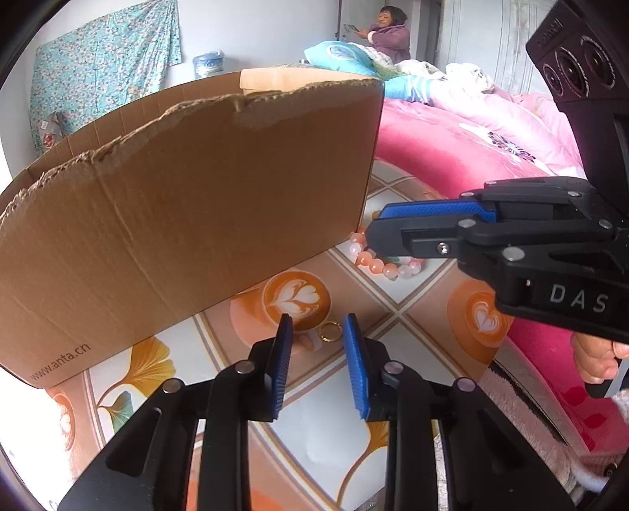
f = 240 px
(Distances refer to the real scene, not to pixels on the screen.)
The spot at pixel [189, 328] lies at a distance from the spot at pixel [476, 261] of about fourteen centimetres.
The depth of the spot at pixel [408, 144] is twenty-nine centimetres.
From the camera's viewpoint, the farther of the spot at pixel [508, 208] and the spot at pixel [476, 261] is the spot at pixel [508, 208].
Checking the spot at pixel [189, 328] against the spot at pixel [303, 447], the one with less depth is the spot at pixel [303, 447].
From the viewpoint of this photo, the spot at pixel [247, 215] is eleven centimetres away.
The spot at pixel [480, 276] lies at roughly six centimetres from the camera.
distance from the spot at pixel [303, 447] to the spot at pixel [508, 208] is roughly fifteen centimetres
